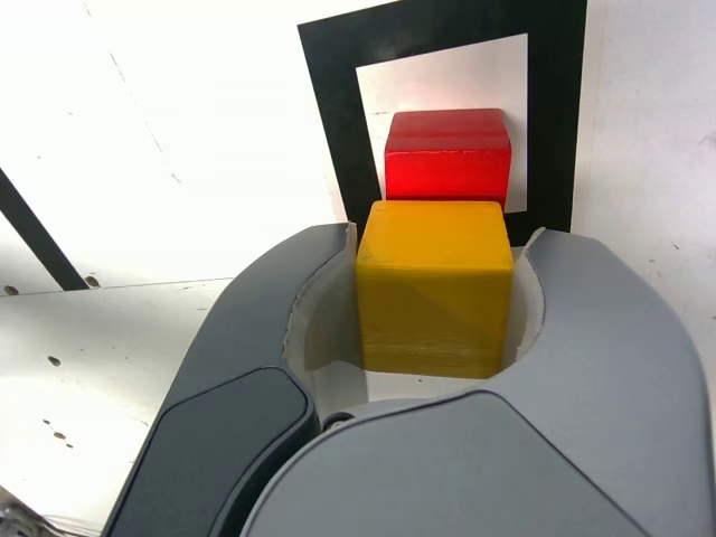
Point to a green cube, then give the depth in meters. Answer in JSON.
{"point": null, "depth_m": null}

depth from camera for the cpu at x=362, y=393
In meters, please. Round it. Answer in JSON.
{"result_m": null}

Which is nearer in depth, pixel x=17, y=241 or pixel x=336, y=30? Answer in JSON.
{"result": "pixel x=336, y=30"}

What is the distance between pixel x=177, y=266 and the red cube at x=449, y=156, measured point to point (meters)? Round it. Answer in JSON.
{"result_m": 0.17}

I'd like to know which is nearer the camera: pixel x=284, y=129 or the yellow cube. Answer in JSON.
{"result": "yellow cube"}

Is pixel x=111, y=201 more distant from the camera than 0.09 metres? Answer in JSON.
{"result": true}

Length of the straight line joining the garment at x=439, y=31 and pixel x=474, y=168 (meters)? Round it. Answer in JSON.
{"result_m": null}

